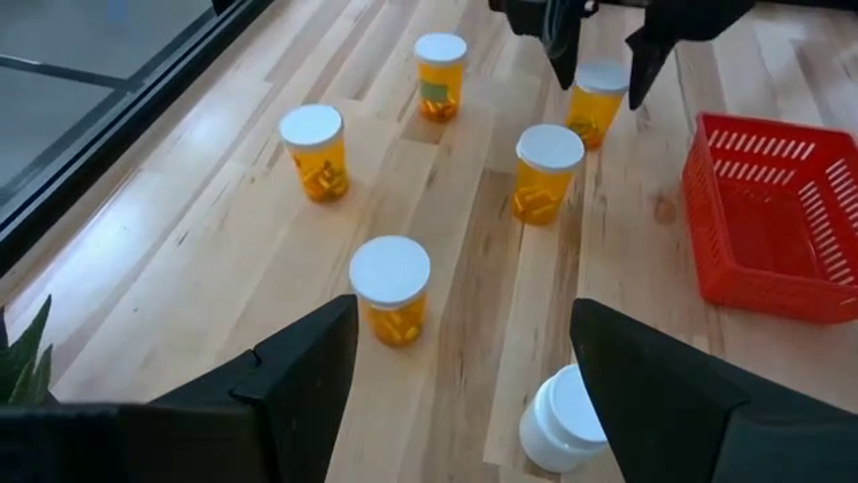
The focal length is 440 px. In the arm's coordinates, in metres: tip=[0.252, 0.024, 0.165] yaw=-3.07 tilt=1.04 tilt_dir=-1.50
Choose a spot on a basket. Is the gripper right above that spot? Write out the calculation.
Basket: at (770, 173)
Going straight down, the gripper lands at: (451, 475)
Gap right in the image ≈ 0.267 m
Gap up in the image ≈ 0.213 m
Image right, in the arm's axes = (cos(yaw), sin(yaw)) = (cos(-3.07), sin(-3.07)) = (-0.997, -0.072)
Image up, in the arm's axes = (-sin(yaw), cos(yaw)) = (0.072, -0.997)
Move = gap right · image right + gap up · image up = 0.267 · (-0.997, -0.072) + 0.213 · (0.072, -0.997) = (-0.251, -0.232) m
New position = tip + move = (0.252, 0.024) + (-0.251, -0.232) = (0.001, -0.208) m
Distance to move = √((-0.251)² + (-0.232)²) = 0.342 m
Lined up (within 0.02 m)? 0.342 ≥ 0.02, so no
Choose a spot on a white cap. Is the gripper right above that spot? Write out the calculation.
White cap: at (389, 269)
Going straight down, the gripper lands at: (451, 475)
Gap right in the image ≈ -0.034 m
Gap up in the image ≈ 0.088 m
Image right, in the arm's axes = (cos(yaw), sin(yaw)) = (cos(-3.07), sin(-3.07)) = (-0.997, -0.072)
Image up, in the arm's axes = (-sin(yaw), cos(yaw)) = (0.072, -0.997)
Move = gap right · image right + gap up · image up = -0.034 · (-0.997, -0.072) + 0.088 · (0.072, -0.997) = (0.040, -0.085) m
New position = tip + move = (0.252, 0.024) + (0.040, -0.085) = (0.292, -0.061) m
Distance to move = √(0.040² + (-0.085)²) = 0.094 m
Lined up (within 0.02 m)? 0.094 ≥ 0.02, so no
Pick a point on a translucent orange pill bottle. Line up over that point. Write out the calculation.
Translucent orange pill bottle: at (550, 148)
Going straight down, the gripper lands at: (451, 475)
Gap right in the image ≈ 0.072 m
Gap up in the image ≈ 0.187 m
Image right, in the arm's axes = (cos(yaw), sin(yaw)) = (cos(-3.07), sin(-3.07)) = (-0.997, -0.072)
Image up, in the arm's axes = (-sin(yaw), cos(yaw)) = (0.072, -0.997)
Move = gap right · image right + gap up · image up = 0.072 · (-0.997, -0.072) + 0.187 · (0.072, -0.997) = (-0.058, -0.192) m
New position = tip + move = (0.252, 0.024) + (-0.058, -0.192) = (0.194, -0.168) m
Distance to move = √((-0.058)² + (-0.192)²) = 0.201 m
Lined up before the move (within 0.02 m)? 0.201 ≥ 0.02, so no
